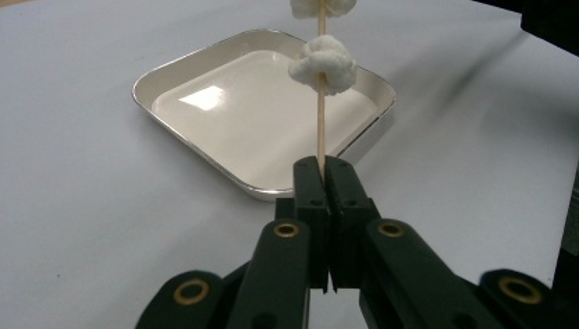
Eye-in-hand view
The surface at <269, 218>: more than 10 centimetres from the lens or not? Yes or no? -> yes
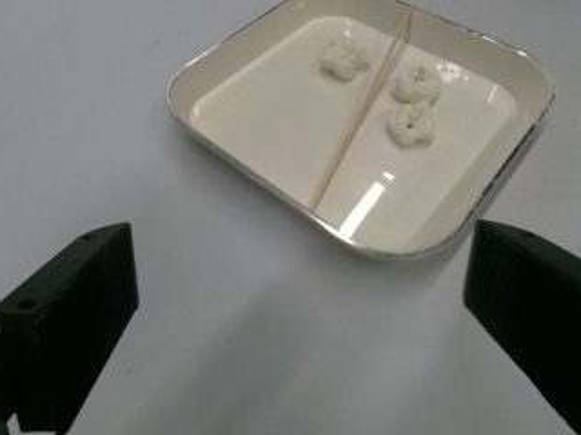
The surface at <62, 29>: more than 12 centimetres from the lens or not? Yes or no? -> yes
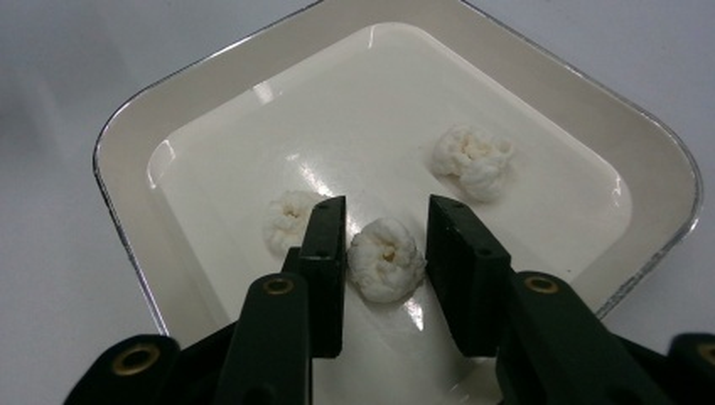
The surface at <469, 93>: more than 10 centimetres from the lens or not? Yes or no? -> yes
